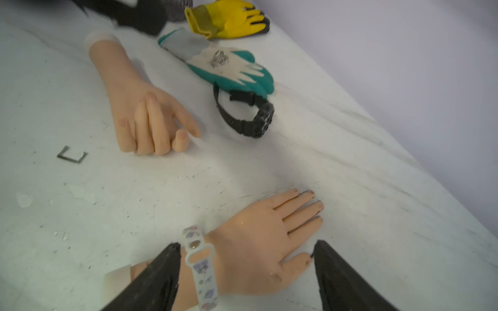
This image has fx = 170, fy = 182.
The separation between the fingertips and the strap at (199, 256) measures 53 millimetres.
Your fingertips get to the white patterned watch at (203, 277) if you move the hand 32 millimetres to the left, 49 millimetres down and 14 millimetres forward.
